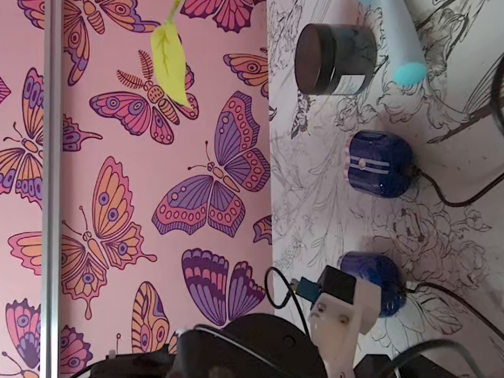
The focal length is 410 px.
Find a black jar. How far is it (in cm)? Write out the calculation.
Pixel: (336, 49)
Edges: (295, 58), (375, 62)
Span in the image = √((375 − 295)² + (62 − 58)²) = 80 px
Real span ≈ 8.0 cm
Depth = focal length × real span ÷ span in the image = 410 × 8.0 ÷ 80 = 41.0 cm
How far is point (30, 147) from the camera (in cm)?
76.6
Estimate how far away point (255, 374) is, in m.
0.200
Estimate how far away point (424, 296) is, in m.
0.351
